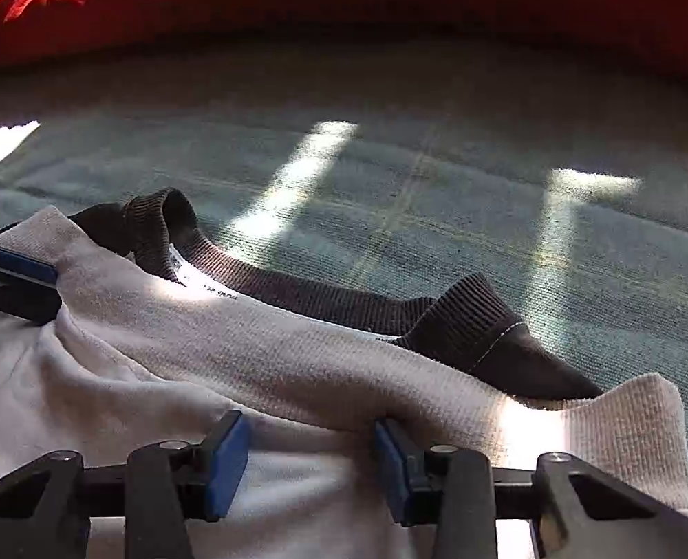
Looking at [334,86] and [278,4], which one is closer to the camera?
[334,86]

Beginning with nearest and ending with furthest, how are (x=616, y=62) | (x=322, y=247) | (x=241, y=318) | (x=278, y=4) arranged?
(x=241, y=318) → (x=322, y=247) → (x=616, y=62) → (x=278, y=4)

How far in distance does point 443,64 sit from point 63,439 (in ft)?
1.06

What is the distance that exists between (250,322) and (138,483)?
0.11 meters

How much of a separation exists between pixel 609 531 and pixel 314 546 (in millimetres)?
84

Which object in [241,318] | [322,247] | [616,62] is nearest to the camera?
[241,318]

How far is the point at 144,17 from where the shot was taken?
423 millimetres

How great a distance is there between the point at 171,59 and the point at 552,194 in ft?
1.19

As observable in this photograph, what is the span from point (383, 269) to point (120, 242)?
0.13 meters

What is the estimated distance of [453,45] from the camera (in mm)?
353

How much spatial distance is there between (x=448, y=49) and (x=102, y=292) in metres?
0.29

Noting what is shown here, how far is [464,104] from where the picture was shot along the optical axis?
0.977 ft

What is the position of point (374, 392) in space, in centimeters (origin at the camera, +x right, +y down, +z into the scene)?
(0.8, 3.0, 13.5)

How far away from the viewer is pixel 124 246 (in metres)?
0.23

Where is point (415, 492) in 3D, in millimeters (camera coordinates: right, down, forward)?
(13, 39, 88)

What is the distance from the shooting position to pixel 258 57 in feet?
1.27

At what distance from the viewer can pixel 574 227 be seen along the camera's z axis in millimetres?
223

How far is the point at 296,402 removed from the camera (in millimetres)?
142

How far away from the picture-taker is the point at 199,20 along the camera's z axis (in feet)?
1.34

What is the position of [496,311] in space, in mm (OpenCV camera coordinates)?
(52, 10, 169)

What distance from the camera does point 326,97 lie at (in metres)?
0.32

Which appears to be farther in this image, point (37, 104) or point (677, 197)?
point (37, 104)

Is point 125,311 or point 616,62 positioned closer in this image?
point 125,311
